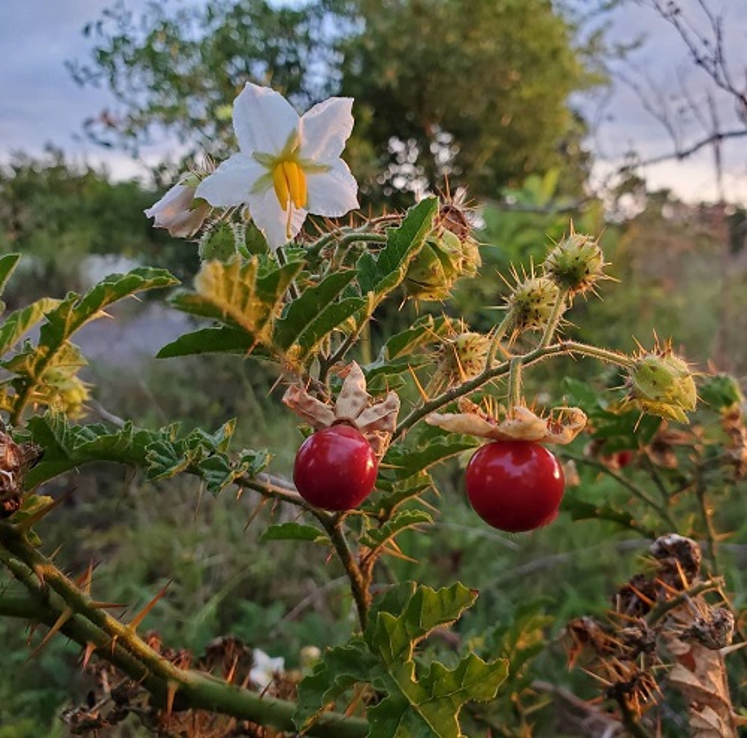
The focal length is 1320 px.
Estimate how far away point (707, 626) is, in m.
0.280
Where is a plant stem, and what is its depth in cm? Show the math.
Position in the image: (502, 371)
Opposite edges: (392, 436), (625, 356)
Size in pixels = √((625 - 392)² + (436 - 356)²) = 246 px
Real size ≈ 4.6 cm
Distance = focal length × real size / size in pixels = 1320 × 4.6 / 246 = 24.7 cm
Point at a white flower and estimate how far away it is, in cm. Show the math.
Position in the image: (286, 163)
Opposite edges: (250, 212), (335, 97)
Size in pixels = √((335 - 250)² + (212 - 97)²) = 143 px
Real size ≈ 2.7 cm
Distance = focal length × real size / size in pixels = 1320 × 2.7 / 143 = 24.9 cm
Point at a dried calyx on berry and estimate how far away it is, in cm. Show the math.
Position in the image: (511, 423)
Opposite edges: (426, 417), (584, 426)
Size in pixels = √((584 - 426)² + (426 - 417)²) = 158 px
Real size ≈ 2.9 cm
Distance = focal length × real size / size in pixels = 1320 × 2.9 / 158 = 24.2 cm
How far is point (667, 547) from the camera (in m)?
0.307
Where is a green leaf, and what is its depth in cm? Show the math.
Position in the image: (139, 450)
Opposite edges: (32, 438), (265, 462)
Size in pixels = √((265 - 32)² + (462 - 438)²) = 234 px
Real size ≈ 4.3 cm
Distance = focal length × real size / size in pixels = 1320 × 4.3 / 234 = 24.3 cm
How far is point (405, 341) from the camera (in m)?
0.266
